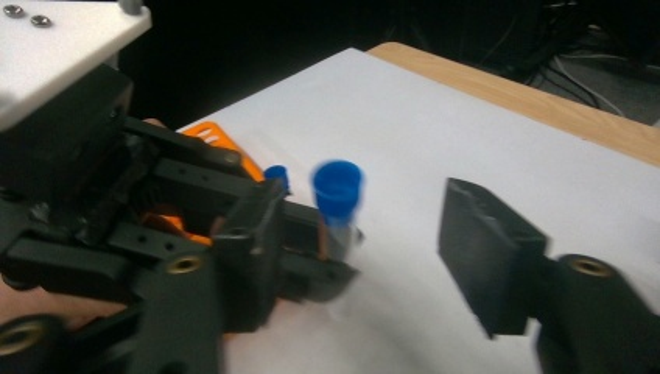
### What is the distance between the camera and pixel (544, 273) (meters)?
About 0.068 m.

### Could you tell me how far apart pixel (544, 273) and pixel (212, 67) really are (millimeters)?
About 866 mm.

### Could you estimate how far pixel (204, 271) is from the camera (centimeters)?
About 6.8 cm.

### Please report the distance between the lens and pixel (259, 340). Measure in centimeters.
About 26.4 cm.

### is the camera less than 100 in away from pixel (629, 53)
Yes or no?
Yes.

